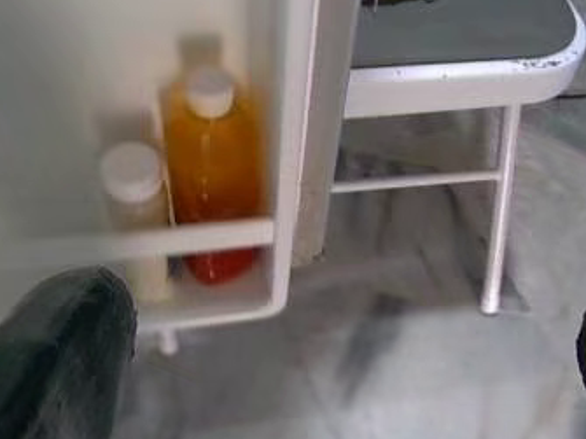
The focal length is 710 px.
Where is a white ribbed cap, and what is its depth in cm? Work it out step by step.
Pixel: (209, 86)
Opposite edges: (209, 67), (209, 118)
Span in pixels = 118 − 67 = 51 px
Real span ≈ 3.0 cm
Distance from the camera = focal length × real span / span in pixels = 710 × 3.0 / 51 = 41.8 cm
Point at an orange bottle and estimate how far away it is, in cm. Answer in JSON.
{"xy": [212, 146], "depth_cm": 44.7}
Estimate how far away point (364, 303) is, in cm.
92.7
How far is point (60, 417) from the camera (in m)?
0.07
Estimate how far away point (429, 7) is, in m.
0.60
